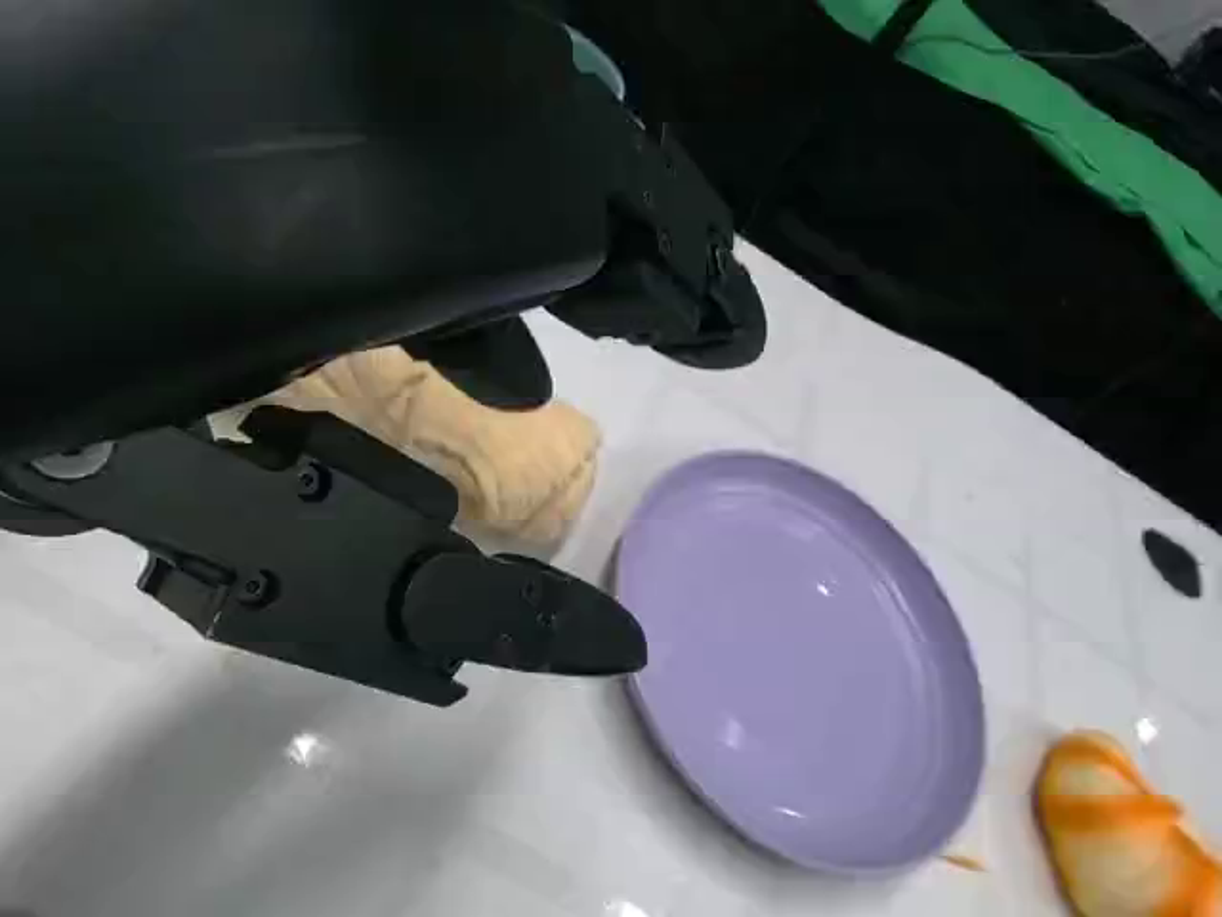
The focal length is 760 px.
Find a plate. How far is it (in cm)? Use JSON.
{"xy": [804, 660], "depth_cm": 34.9}
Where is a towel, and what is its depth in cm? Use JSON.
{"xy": [459, 444], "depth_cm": 28.7}
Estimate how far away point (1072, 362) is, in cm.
79.6
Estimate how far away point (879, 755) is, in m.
0.335
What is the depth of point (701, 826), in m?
0.287
